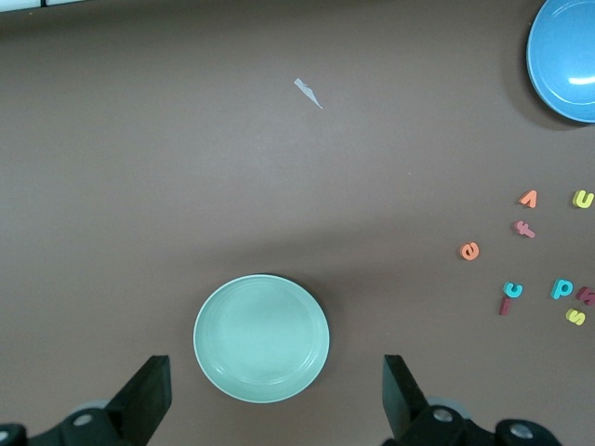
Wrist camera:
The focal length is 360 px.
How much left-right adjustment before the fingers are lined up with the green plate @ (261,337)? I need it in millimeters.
Something like 49 mm left.
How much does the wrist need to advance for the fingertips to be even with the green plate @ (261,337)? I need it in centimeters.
Around 37.0 cm forward.
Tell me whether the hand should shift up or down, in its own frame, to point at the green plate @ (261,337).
You'd move down.
